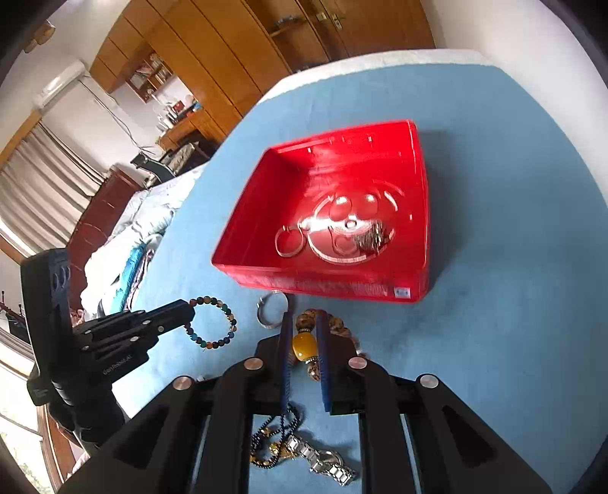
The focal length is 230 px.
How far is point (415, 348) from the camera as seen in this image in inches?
7.67

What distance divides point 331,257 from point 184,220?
430mm

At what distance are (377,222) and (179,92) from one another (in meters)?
3.593

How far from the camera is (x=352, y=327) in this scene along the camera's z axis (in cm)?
23.5

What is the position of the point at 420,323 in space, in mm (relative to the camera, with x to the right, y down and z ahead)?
(114, 64, 204)

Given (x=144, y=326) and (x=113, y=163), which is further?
(x=113, y=163)

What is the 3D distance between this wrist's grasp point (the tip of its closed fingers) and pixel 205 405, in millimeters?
78

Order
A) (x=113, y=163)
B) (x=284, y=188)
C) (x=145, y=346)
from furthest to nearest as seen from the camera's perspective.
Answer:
(x=113, y=163), (x=284, y=188), (x=145, y=346)

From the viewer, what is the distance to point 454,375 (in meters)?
0.163

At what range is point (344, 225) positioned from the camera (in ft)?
1.001

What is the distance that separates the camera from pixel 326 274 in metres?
0.204

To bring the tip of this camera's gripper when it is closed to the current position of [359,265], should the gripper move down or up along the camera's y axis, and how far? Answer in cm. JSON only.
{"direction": "up", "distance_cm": 2.9}

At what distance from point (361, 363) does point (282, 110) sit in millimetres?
766

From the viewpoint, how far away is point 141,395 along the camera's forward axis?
12.49 inches

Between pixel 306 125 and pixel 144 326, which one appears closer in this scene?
pixel 144 326

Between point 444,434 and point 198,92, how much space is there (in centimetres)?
279.8

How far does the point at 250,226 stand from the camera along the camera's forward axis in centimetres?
34.6

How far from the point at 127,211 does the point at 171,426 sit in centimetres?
287.7

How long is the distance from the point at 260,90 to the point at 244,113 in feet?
1.190

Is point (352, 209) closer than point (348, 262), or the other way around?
point (348, 262)

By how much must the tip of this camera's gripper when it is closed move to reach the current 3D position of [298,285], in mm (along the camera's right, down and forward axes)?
(-7, -9, 121)

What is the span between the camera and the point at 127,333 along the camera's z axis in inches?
5.35

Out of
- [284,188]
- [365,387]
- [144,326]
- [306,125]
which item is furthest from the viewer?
[306,125]

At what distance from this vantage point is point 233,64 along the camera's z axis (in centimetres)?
152.1

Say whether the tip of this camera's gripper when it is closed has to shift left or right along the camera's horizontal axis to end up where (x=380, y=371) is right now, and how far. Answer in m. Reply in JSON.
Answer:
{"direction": "right", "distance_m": 0.025}

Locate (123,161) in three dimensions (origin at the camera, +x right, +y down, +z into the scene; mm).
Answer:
(-2370, -1286, 2192)

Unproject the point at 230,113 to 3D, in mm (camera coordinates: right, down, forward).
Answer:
(-788, -1566, 2083)
